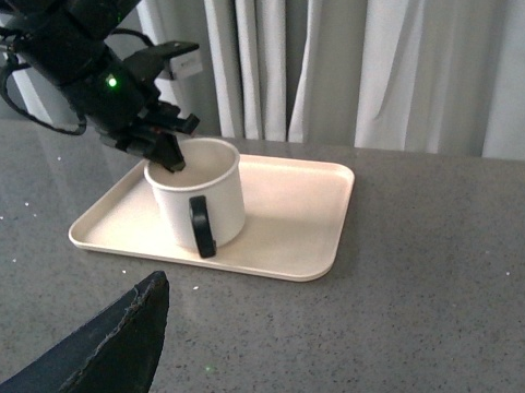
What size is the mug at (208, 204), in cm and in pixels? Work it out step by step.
Real size ≈ 11.9 cm
Endpoints: (182, 141), (224, 243)
Size in the image = √((224 - 182)² + (243 - 141)²) = 110 px
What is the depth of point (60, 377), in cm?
6.6
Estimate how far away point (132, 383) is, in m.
0.08
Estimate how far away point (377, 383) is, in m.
0.34
